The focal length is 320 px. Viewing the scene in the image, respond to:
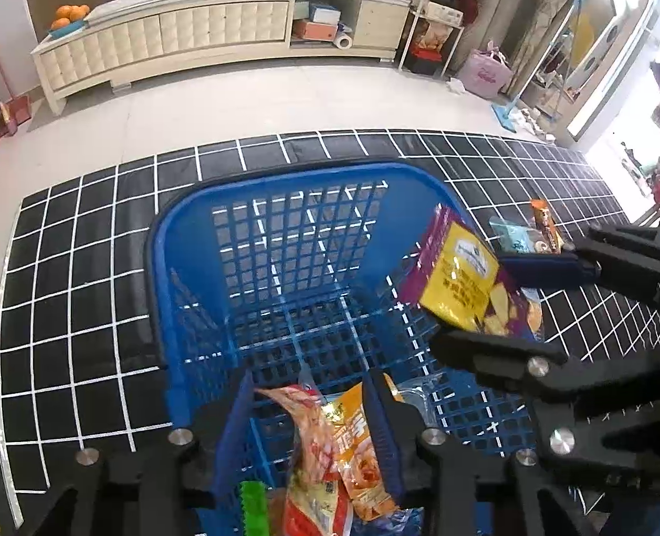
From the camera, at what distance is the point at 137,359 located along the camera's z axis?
22.2 cm

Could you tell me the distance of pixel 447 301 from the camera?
4.47 inches

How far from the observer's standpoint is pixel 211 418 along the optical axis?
0.082 m

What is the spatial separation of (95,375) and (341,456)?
0.686 feet

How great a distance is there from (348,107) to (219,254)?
121.1 cm

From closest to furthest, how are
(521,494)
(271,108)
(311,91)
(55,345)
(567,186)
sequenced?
(521,494), (55,345), (567,186), (271,108), (311,91)

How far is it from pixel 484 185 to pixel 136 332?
1.505 feet

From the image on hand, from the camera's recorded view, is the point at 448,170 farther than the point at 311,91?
No

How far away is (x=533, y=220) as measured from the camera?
1.325ft

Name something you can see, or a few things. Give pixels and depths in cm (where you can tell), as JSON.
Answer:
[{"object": "red foil snack packet", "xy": [316, 495], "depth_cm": 14.6}, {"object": "orange packet", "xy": [362, 459]}, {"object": "blue plastic mesh basket", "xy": [175, 274]}]

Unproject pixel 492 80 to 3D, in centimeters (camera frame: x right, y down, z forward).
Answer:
(95.4, -109.7, 145.8)

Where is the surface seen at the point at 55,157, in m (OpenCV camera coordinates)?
(-1.041, -0.461, 0.849)

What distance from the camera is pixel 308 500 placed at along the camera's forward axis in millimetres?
135

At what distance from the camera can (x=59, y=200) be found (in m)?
0.277

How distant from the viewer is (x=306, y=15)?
3.802ft

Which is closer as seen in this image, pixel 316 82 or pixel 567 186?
pixel 567 186

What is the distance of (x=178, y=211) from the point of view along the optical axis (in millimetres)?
147

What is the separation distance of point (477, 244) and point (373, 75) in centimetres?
159.4
